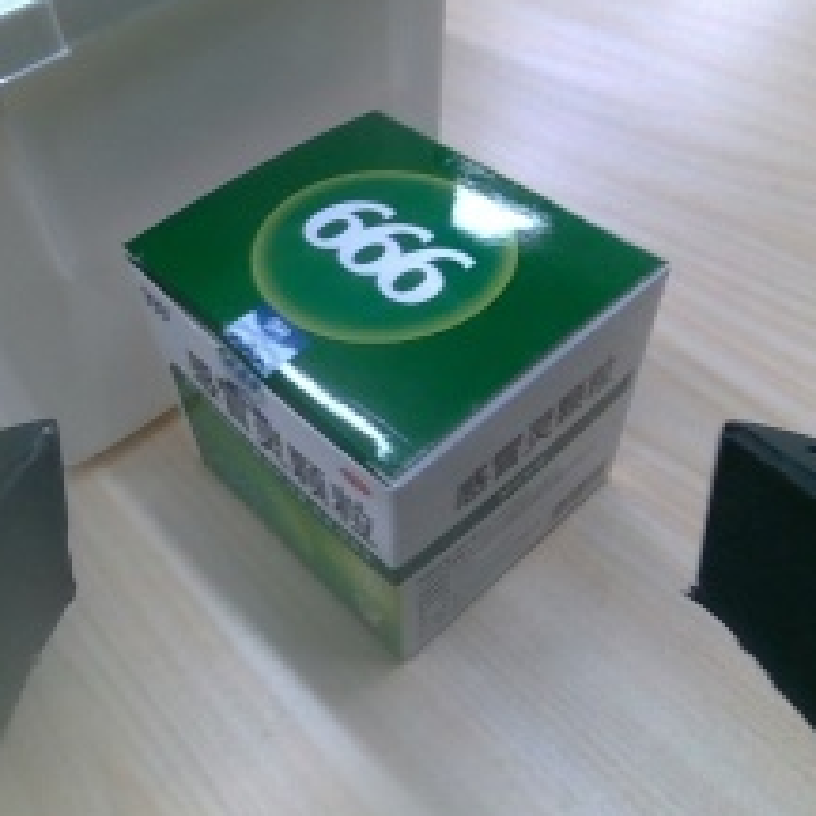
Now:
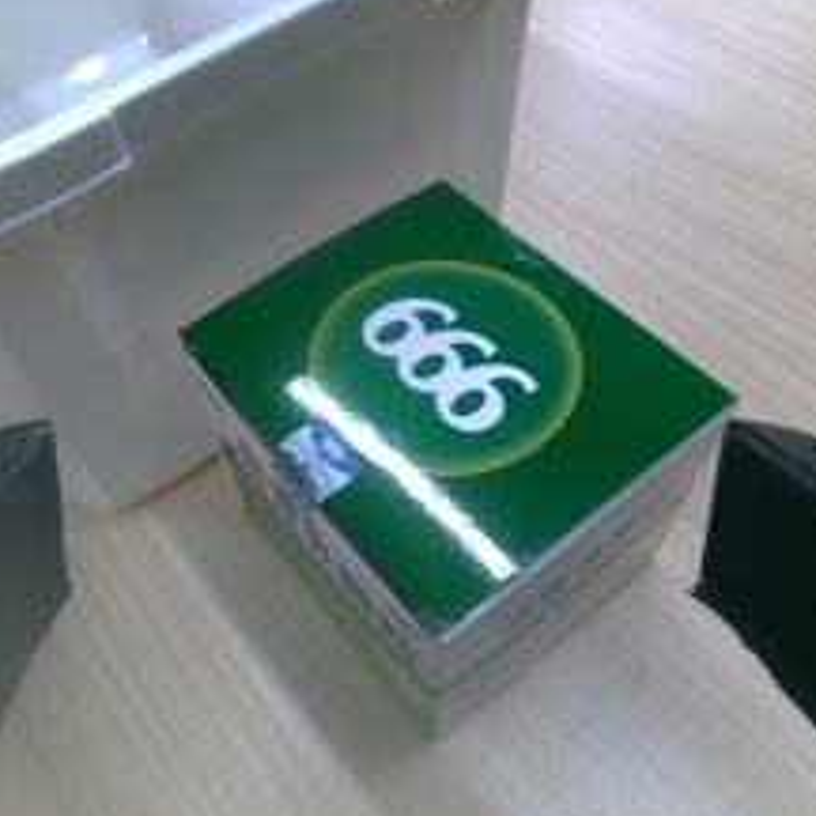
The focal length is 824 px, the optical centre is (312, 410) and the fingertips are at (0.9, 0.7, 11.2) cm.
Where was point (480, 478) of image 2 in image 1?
[423, 341]
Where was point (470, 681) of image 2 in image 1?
[432, 569]
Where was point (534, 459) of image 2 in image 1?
[475, 321]
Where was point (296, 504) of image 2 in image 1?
[245, 391]
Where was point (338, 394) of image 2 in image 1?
[280, 283]
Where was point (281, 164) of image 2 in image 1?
[217, 82]
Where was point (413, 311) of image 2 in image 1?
[352, 211]
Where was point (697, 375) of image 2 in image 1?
[625, 247]
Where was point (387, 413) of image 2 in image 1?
[329, 295]
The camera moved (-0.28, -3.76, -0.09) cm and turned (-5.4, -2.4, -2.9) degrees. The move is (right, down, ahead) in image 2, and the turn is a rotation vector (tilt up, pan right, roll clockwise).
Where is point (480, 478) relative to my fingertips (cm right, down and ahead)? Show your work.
Same point in image 1: (423, 341)
Lens distortion: small
Without the rotation = (423, 341) rotated by (5.4, 2.4, 2.9) degrees = (465, 268)
Parallax in y = 268 - 478 = -210 px
Pixels from centre = 268 - 410 = -142 px
Depth = (focal length * move down - pixels from centre * move ahead) / parallax = (824 * (-3.76) - (-142) * (-0.09)) / (-210) = (-3098.24 - 12.78) / (-210) = -3111.02 / (-210) = 14.8 cm
Right of the camera = (x - centre x) * depth / focal length = (480 - 312) * 14.8 / 824 = 3.0 cm
Down from the camera = (y - centre y) * depth / focal length = (478 - 410) * 14.8 / 824 = 1.2 cm
Offset = (right, down, depth) - fingertips = (3.0, 1.2, 14.8) - (0.9, 0.7, 11.2) = (2.1, 0.5, 3.6) cm
Between the fingers? no
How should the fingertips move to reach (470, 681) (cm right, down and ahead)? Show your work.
Same point in image 1: (432, 569)
Lens distortion: small
Without the rotation = (432, 569) rotated by (5.4, 2.4, 2.9) degrees = (459, 497)
Parallax in y = 497 - 681 = -184 px
Pixels from centre = 497 - 410 = 87 px
Depth = (focal length * move down - pixels from centre * move ahead) / parallax = (824 * (-3.76) - 87 * (-0.09)) / (-184) = (-3098.24 - (-7.83)) / (-184) = -3090.41 / (-184) = 16.8 cm
Right of the camera = (x - centre x) * depth / focal length = (470 - 312) * 16.8 / 824 = 3.2 cm
Down from the camera = (y - centre y) * depth / focal length = (681 - 410) * 16.8 / 824 = 5.5 cm
Offset = (right, down, depth) - fingertips = (3.2, 5.5, 16.8) - (0.9, 0.7, 11.2) = (2.3, 4.8, 5.6) cm
Between the fingers? no
